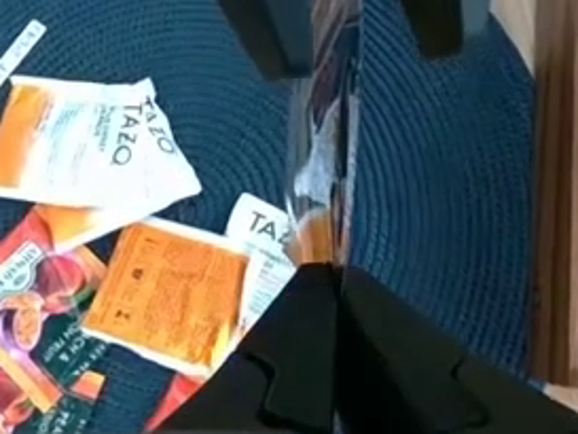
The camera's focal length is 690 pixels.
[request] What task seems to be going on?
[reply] Picking up tea sachets
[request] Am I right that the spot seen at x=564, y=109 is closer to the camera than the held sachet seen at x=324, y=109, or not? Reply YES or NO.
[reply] NO.
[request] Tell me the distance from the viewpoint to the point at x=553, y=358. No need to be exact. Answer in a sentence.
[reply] The camera sees the point at x=553, y=358 at a depth of 29 cm.
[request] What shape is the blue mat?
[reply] The blue mat is round.
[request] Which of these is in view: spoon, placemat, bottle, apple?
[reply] Placemat
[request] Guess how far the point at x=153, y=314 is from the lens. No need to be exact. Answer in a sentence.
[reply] From where the picture was taken, the point at x=153, y=314 is about 32 cm away.
